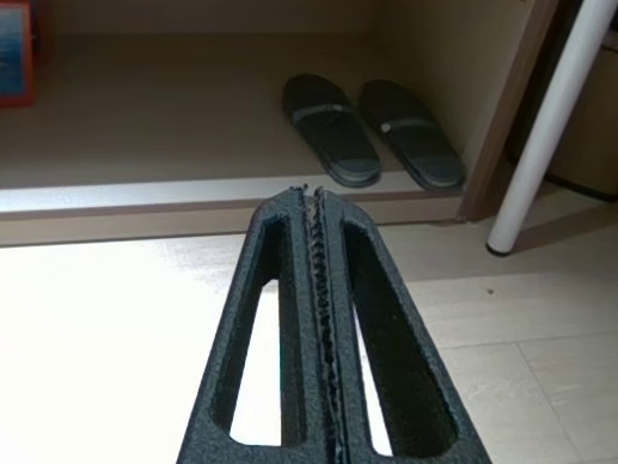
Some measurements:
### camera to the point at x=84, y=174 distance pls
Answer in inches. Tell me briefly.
Somewhere near 46.1 in.

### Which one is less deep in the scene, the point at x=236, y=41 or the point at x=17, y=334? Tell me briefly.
The point at x=17, y=334, by the look of it.

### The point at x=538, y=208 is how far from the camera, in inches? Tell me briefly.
It's about 53.9 in away.

